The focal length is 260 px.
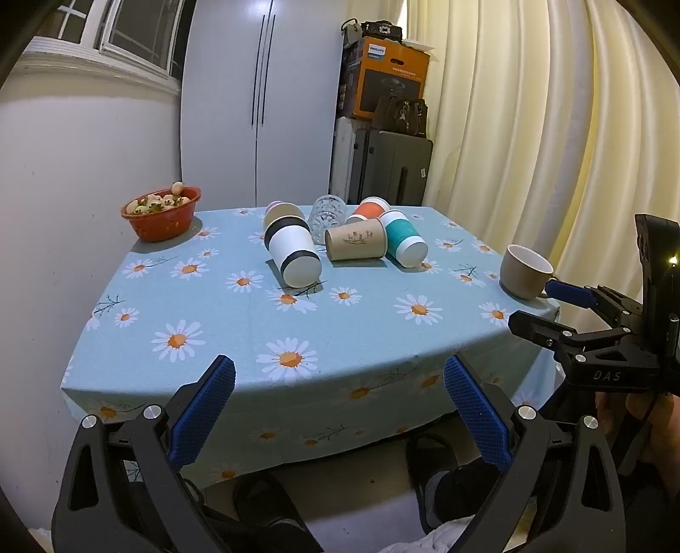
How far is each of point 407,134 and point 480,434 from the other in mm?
1454

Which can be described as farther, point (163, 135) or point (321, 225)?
point (163, 135)

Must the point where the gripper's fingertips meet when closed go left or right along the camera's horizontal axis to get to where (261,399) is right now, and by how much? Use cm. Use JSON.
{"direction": "left", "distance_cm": 7.8}

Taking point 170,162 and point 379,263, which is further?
point 170,162

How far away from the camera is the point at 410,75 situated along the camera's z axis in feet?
3.827

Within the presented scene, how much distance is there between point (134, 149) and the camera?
2.409ft

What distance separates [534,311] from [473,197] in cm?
95.7

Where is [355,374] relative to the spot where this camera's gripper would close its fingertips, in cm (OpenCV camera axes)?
(1.4, 5.7, 12.5)

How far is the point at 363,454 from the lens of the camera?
1.752 feet

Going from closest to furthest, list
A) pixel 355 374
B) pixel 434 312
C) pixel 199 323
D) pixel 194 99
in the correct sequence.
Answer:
pixel 355 374
pixel 199 323
pixel 434 312
pixel 194 99

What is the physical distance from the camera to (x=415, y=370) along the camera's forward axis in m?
0.287

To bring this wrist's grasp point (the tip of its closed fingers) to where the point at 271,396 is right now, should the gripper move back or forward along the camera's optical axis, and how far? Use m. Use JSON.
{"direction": "forward", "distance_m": 0.102}

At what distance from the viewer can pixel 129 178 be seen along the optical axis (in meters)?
0.736

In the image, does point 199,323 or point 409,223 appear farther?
point 409,223

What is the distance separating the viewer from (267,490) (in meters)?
0.405

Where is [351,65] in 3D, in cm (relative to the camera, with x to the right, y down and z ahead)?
(6.2, -134.1, 119.3)

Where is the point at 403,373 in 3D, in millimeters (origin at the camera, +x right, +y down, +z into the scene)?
(72, 101, 283)

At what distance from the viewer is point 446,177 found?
1.260 metres

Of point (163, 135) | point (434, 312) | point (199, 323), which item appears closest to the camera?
point (199, 323)

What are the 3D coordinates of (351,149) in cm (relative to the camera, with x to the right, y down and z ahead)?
(6.2, -82.7, 146.7)

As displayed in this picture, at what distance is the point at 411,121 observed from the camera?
3.884ft

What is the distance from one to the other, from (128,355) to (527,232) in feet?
3.885

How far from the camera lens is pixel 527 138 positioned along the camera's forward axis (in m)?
0.734

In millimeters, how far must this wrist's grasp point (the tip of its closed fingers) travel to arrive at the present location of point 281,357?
145

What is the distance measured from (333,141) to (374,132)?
484 millimetres

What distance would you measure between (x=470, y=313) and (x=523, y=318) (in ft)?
0.678

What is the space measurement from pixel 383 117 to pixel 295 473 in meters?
1.559
